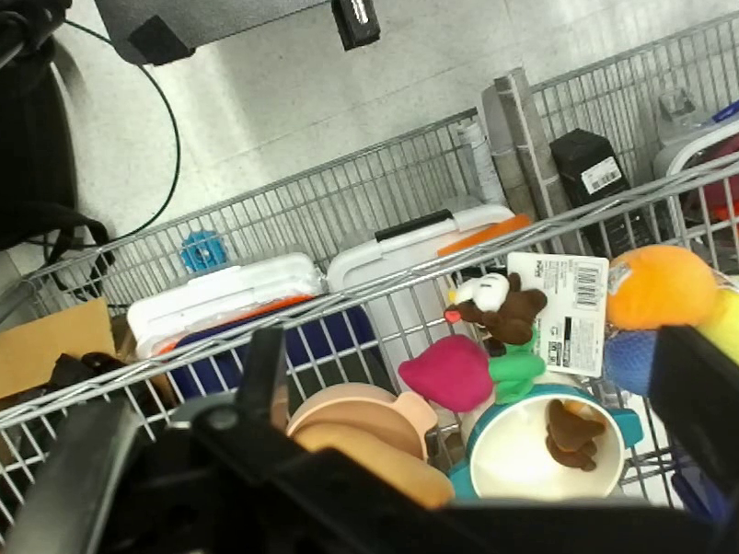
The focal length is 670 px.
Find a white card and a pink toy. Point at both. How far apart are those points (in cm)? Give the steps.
White card: pixel (567, 275), depth ≈ 52.9 cm
Pink toy: pixel (444, 375), depth ≈ 54.6 cm
Offset in the image plane ≈ 12.3 cm
Depth offset = 54.6 − 52.9 = 1.7 cm
Straight-line distance = √(offset in the image plane² + depth offset²) = √(12.3² + 1.7²) = 12.4 cm
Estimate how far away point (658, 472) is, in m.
0.621
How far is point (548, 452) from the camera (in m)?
0.600
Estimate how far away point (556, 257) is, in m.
0.532
